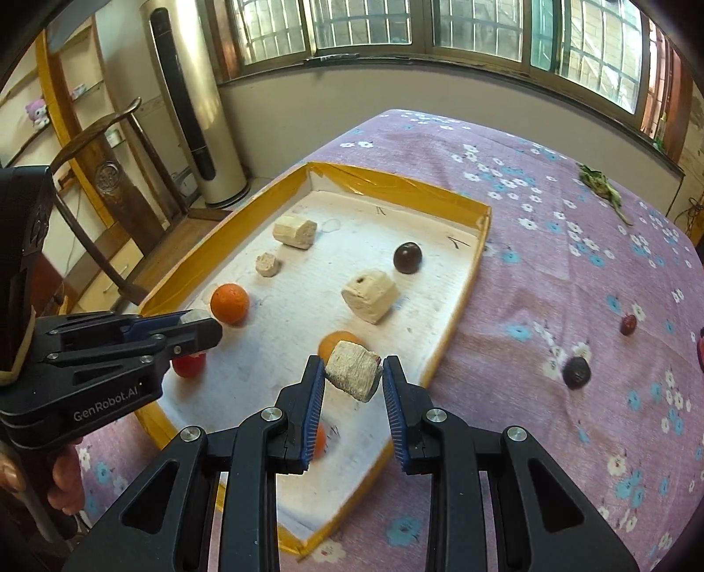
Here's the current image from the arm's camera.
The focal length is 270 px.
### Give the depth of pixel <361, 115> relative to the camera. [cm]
115.9cm

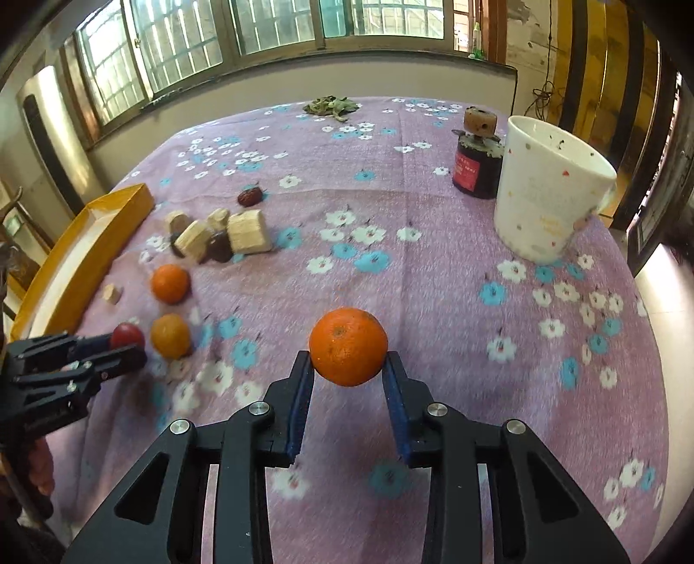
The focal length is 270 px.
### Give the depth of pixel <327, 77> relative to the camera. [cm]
91.6cm

